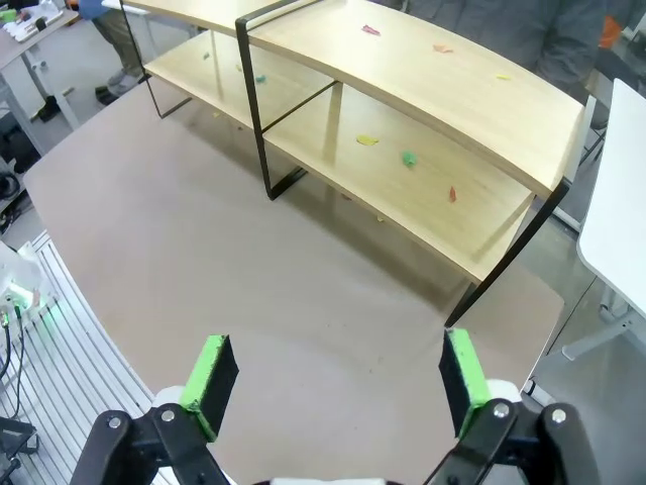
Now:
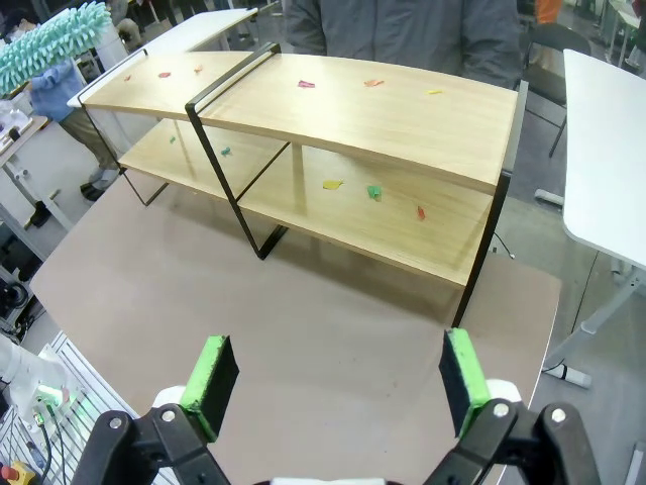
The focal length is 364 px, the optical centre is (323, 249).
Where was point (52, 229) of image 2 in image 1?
[58, 126]
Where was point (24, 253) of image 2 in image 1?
[24, 145]
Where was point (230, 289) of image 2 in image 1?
[231, 223]
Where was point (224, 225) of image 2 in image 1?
[239, 155]
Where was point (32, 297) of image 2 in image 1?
[23, 191]
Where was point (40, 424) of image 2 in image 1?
[5, 325]
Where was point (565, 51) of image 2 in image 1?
[616, 80]
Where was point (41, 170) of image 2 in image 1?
[60, 65]
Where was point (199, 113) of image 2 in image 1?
[249, 31]
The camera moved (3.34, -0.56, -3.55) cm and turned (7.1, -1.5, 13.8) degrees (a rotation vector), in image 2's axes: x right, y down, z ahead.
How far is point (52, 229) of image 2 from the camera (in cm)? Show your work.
Match in image 1: (58, 126)
Lens distortion: too large to triangulate
Depth by eye ≈ 237.6 cm
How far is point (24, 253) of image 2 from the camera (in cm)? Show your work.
Match in image 1: (24, 145)
Lens distortion: too large to triangulate
Depth by eye ≈ 207.6 cm
